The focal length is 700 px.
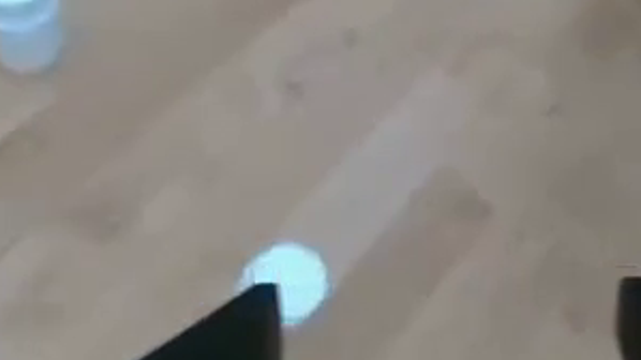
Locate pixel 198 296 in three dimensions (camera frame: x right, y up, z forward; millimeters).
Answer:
(-67, -65, 391)

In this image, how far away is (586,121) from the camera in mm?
501

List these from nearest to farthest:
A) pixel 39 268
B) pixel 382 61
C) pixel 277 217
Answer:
pixel 39 268
pixel 277 217
pixel 382 61

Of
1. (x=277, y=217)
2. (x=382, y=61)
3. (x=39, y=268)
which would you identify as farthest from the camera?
(x=382, y=61)

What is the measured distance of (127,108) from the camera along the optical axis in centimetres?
41.7

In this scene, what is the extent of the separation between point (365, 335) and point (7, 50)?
0.829 ft

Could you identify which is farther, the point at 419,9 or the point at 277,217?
the point at 419,9

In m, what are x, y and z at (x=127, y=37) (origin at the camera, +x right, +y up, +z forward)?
(-0.116, 0.086, 0.431)

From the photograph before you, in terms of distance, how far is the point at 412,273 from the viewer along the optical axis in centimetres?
42.8

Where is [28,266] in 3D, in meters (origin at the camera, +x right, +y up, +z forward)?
(-0.151, -0.045, 0.374)

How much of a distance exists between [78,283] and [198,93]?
5.18 inches

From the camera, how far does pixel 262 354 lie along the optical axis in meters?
0.095

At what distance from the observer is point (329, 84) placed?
456mm

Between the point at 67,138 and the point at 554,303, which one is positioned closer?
the point at 67,138

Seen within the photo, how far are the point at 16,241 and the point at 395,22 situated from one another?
0.277 metres

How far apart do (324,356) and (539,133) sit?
22.3 centimetres

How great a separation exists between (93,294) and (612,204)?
0.349 meters

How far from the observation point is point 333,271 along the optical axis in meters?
0.416

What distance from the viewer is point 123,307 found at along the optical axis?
1.244 feet

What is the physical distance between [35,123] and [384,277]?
0.219 metres

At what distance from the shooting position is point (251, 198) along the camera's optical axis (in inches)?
16.43

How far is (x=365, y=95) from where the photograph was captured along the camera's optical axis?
46.1cm

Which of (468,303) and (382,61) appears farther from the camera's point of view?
(382,61)
